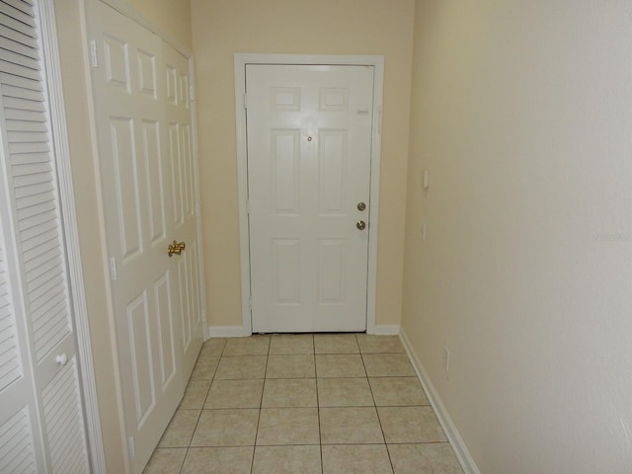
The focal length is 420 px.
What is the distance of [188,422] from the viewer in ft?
7.46

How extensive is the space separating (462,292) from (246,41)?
2.17m

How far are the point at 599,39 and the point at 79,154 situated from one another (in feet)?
5.16

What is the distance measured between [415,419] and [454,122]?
1595 mm

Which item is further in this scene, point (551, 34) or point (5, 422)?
point (551, 34)

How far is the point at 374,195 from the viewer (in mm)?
3082

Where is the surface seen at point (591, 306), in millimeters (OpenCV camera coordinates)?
(707, 179, 1072)

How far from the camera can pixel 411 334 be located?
2.97 meters

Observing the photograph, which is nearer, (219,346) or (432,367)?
(432,367)

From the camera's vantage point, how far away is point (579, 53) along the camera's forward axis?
1.12m

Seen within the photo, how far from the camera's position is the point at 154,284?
6.66 ft

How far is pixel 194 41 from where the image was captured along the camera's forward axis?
2.83 m

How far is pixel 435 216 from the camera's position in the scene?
2.39 metres

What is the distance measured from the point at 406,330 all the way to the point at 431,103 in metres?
1.61

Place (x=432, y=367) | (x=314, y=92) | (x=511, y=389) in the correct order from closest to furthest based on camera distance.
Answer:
1. (x=511, y=389)
2. (x=432, y=367)
3. (x=314, y=92)

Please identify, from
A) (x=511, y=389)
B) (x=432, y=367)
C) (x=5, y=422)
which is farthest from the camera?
(x=432, y=367)

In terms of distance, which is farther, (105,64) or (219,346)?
(219,346)

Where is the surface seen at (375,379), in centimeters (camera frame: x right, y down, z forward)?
(39, 92, 269)

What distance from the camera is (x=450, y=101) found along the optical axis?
2.15 meters

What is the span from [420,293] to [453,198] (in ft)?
2.82

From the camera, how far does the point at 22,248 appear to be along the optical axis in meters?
1.13

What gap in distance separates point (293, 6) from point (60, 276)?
7.65ft

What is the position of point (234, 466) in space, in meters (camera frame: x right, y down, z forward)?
(-0.38, 1.08, 1.96)
